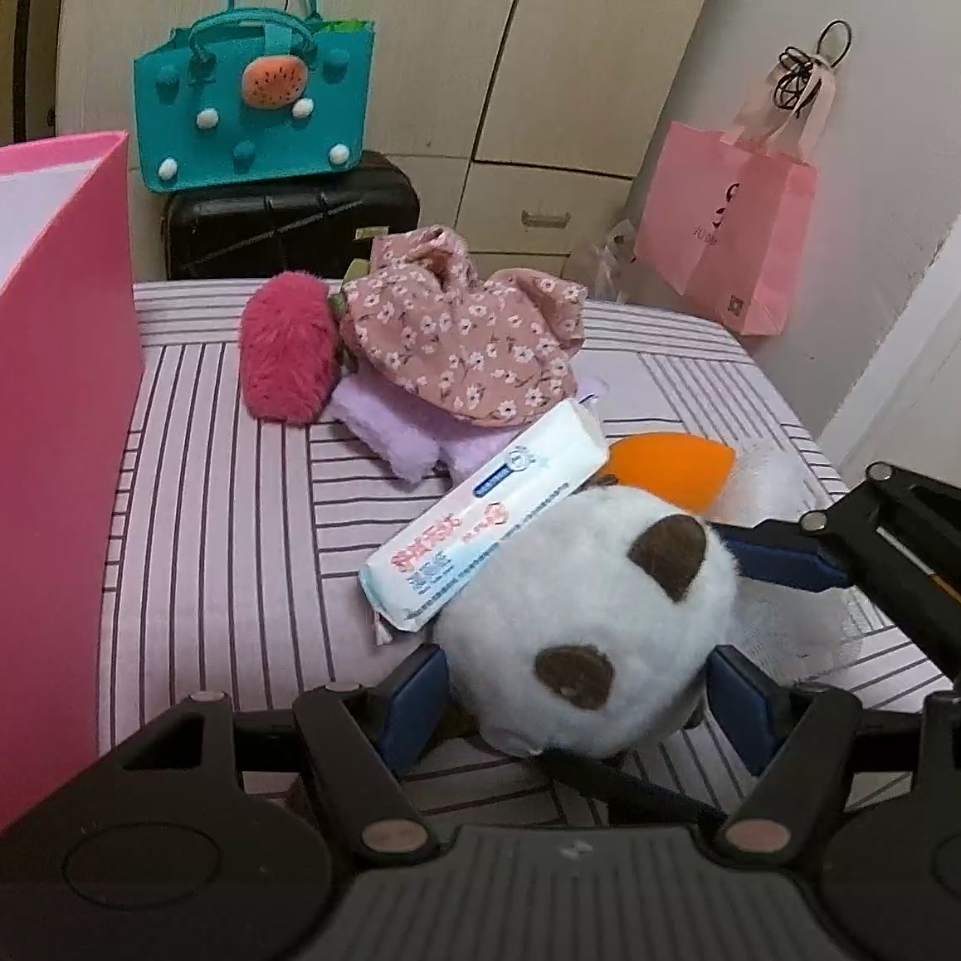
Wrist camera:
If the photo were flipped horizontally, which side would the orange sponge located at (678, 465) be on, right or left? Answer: left
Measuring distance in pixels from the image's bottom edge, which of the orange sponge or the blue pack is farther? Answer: the blue pack
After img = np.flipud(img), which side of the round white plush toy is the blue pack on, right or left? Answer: left
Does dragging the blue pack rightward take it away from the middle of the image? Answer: no
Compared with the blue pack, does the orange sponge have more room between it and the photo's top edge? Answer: yes
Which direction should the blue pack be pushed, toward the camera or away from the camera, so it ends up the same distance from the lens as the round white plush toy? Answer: toward the camera
